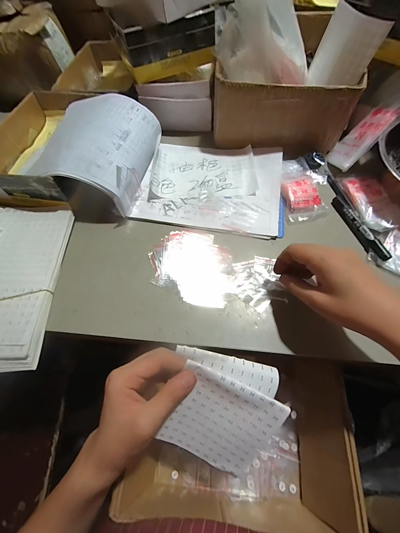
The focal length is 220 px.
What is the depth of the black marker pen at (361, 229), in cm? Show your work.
Edges: (333, 198), (385, 261)
Actual span parallel to the image plane: about 13.3 cm
Apparent span = sqrt((385 - 333)^2 + (261 - 198)^2) = 82 px
Depth = focal length * actual span / apparent span = 220 * 13.3 / 82 = 35.7 cm
